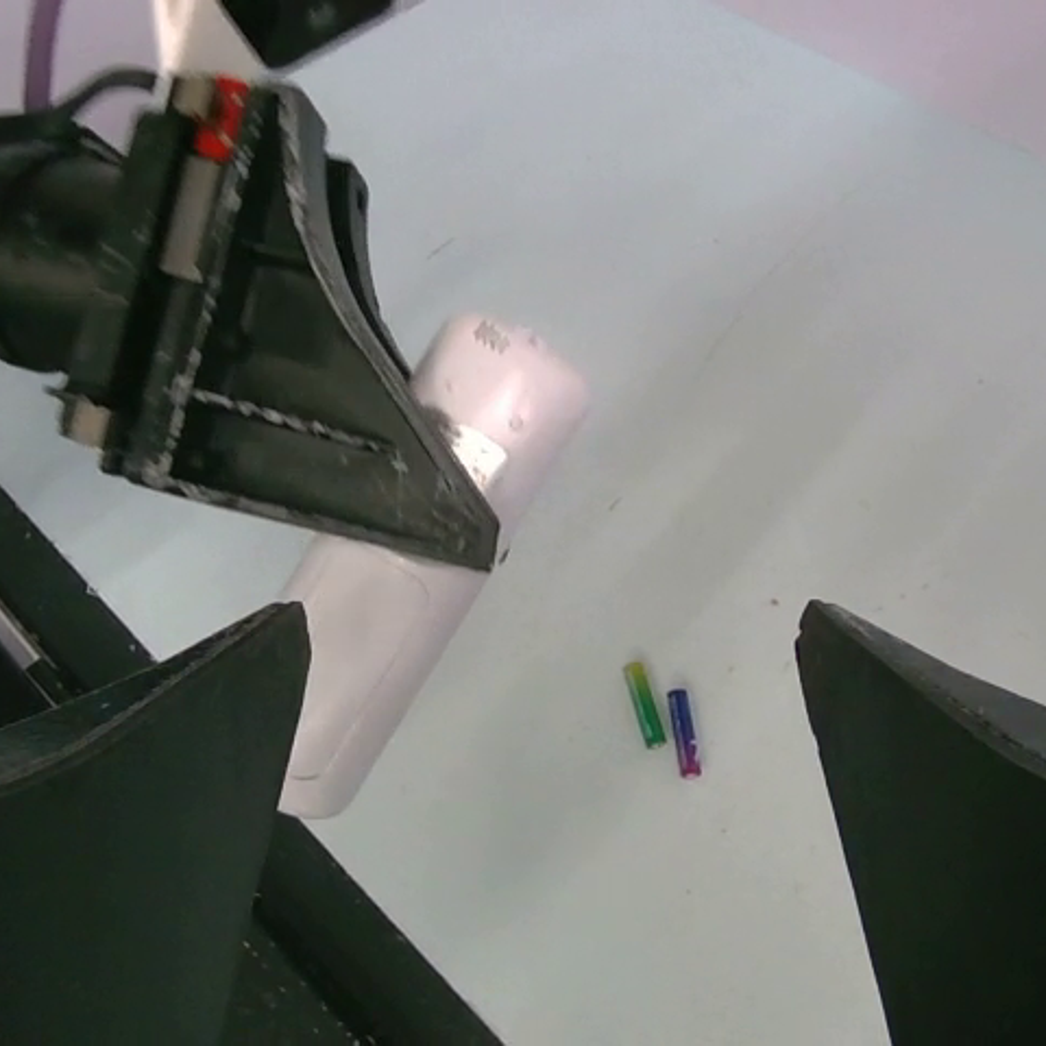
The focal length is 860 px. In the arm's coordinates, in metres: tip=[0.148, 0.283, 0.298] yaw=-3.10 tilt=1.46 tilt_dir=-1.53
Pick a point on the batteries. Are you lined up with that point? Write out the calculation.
Batteries: at (685, 731)
Spot straight below the gripper: (578, 903)
Offset right in the image ≈ 0.053 m
Offset up in the image ≈ 0.077 m
Image right, in the arm's axes = (cos(yaw), sin(yaw)) = (cos(-3.10), sin(-3.10)) = (-0.999, -0.042)
Image up, in the arm's axes = (-sin(yaw), cos(yaw)) = (0.042, -0.999)
Move = offset right × image right + offset up × image up = 0.053 × (-0.999, -0.042) + 0.077 × (0.042, -0.999) = (-0.050, -0.079) m
New position = tip + move = (0.148, 0.283) + (-0.050, -0.079) = (0.098, 0.204) m
Distance to move = √((-0.050)² + (-0.079)²) = 0.093 m
Lined up (within 0.02 m)? 0.093 ≥ 0.02, so no
